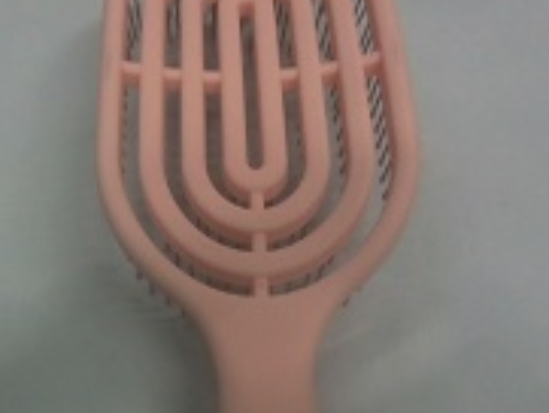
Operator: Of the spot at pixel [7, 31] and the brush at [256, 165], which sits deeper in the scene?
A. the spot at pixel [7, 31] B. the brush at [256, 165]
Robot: A. the spot at pixel [7, 31]
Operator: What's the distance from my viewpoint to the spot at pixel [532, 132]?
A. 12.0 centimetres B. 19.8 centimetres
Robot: B. 19.8 centimetres
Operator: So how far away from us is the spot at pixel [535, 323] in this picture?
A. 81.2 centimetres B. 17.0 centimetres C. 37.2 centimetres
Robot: B. 17.0 centimetres
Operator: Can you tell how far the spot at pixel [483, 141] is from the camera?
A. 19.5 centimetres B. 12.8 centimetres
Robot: A. 19.5 centimetres
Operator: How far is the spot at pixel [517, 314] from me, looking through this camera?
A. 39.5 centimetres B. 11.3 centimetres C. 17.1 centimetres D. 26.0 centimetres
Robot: C. 17.1 centimetres
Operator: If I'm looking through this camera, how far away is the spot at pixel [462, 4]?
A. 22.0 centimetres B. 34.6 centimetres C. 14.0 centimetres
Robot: A. 22.0 centimetres
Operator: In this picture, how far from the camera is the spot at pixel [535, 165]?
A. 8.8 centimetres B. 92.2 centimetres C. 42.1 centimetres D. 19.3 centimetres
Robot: D. 19.3 centimetres
